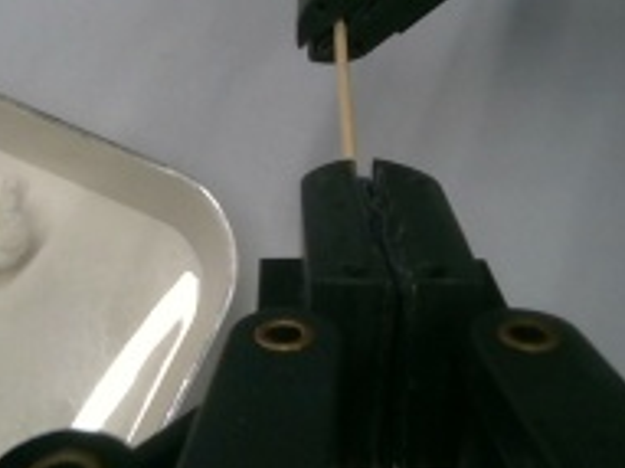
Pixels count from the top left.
[request] What's the depth to the tray located at (211, 234)?
[reply] Depth: 18.7 centimeters.
[request] Estimate the distance between the camera and pixel (165, 302).
[reply] Its depth is about 18.8 centimeters.
[request] How far away does pixel (505, 184) sit from the point where this was shot?
[reply] Approximately 21.7 centimeters.
[request] What distance separates pixel (286, 217) from the tray located at (211, 234)?
[reply] ~2.7 centimeters
[request] Please tell me the depth of pixel (34, 247) as seen from the camera.
[reply] About 19.1 centimeters.
[request] Identify the one closer to the camera: pixel (243, 230) or pixel (499, 83).
[reply] Pixel (243, 230) sits closer.
